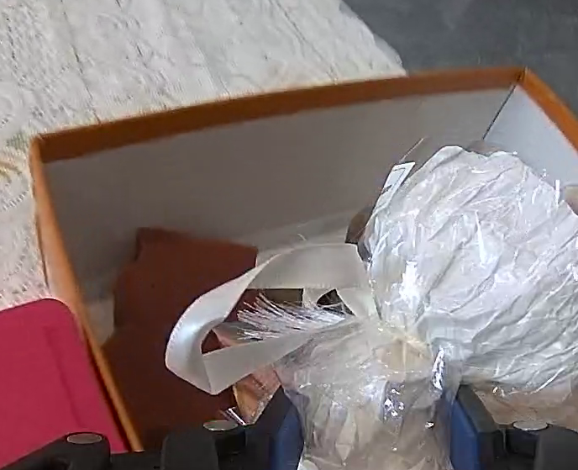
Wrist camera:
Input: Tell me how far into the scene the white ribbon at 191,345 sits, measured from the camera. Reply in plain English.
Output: The depth of the white ribbon at 191,345 is 14.8 cm.
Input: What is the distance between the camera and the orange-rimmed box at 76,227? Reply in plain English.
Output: As far as I can tell, the orange-rimmed box at 76,227 is 27.2 cm from the camera.
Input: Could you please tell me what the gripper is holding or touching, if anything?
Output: The gripper appears to be holding a clear plastic-wrapped bundle tied with a pale ribbon.
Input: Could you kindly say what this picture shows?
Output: It shows a ribbon-tied, clear-wrapped bundle between gripper fingers over an open box with an orange-brown rim.
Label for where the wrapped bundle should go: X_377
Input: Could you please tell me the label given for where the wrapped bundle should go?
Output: The label given for the wrapped bundle's destination is X_377.
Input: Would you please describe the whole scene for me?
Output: An open box with an orange-brown rim and pale inner walls sits on or beside a white textured cloth, with something brown inside it. In front, a crinkly clear-wrapped bundle with white contents is tied with a pale ribbon between dark gripper fingers. A red object is at the lower left, and a dark grey surface shows at the upper right.
